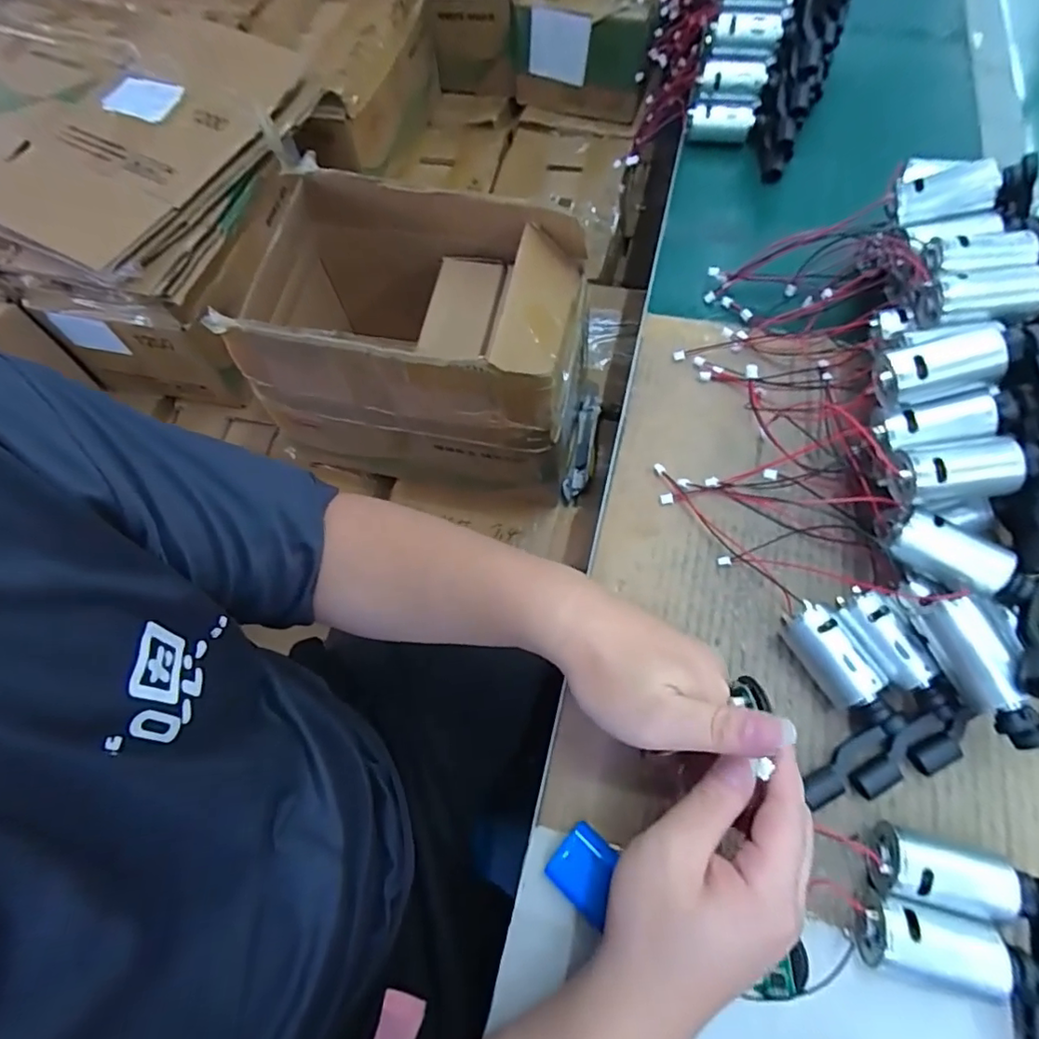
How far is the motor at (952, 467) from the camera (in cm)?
34.2
